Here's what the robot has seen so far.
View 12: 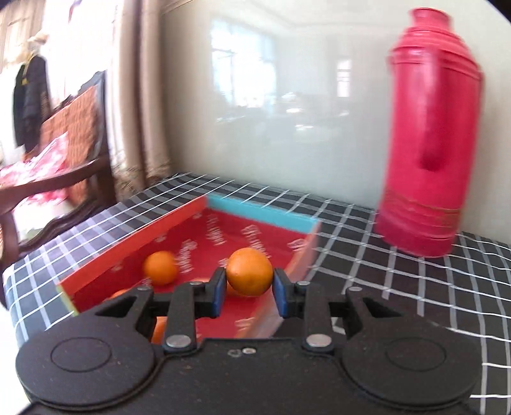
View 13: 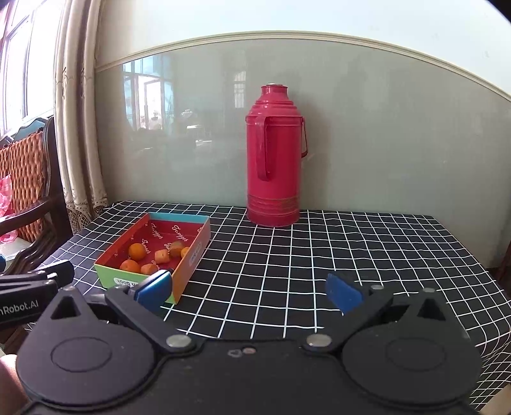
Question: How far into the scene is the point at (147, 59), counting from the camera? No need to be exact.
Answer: Around 0.63 meters.

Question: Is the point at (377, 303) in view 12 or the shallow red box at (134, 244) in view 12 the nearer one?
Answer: The point at (377, 303) in view 12.

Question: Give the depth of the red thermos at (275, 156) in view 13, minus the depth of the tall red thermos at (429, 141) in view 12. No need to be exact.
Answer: 0.34 meters.

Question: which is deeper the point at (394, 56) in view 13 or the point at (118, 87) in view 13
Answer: The point at (118, 87) in view 13.

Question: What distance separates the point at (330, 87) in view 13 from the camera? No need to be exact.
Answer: Around 0.59 meters.

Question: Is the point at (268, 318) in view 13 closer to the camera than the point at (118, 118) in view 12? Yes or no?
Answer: Yes.

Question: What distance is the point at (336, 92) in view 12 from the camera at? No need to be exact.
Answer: Around 0.39 meters.

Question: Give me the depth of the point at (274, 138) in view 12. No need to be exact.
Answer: Around 0.50 meters.

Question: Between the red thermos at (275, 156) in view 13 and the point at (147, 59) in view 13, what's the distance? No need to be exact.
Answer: Around 0.58 meters.

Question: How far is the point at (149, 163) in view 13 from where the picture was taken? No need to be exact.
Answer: Around 0.77 meters.

